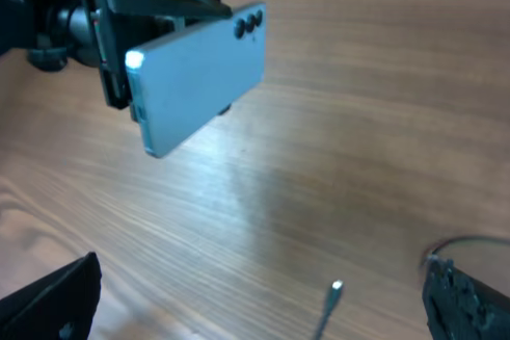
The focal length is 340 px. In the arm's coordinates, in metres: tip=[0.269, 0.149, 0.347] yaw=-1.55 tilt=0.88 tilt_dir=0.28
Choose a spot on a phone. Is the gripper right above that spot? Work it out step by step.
Phone: at (195, 69)
Going straight down, the gripper lands at: (353, 295)
Offset right in the picture ≈ -0.067 m
Offset up in the picture ≈ 0.134 m
Picture right, in the arm's axes = (cos(yaw), sin(yaw)) = (cos(-1.55), sin(-1.55)) = (0.021, -1.000)
Picture up, in the arm's axes = (-sin(yaw), cos(yaw)) = (1.000, 0.021)
Move = offset right * picture right + offset up * picture up = -0.067 * (0.021, -1.000) + 0.134 * (1.000, 0.021) = (0.133, 0.070) m
Goal = tip + move = (0.269, 0.149) + (0.133, 0.070) = (0.402, 0.219) m
Distance to move = sqrt(0.133^2 + 0.070^2) = 0.150 m
Lined up (within 0.02 m)? 0.150 >= 0.02, so no
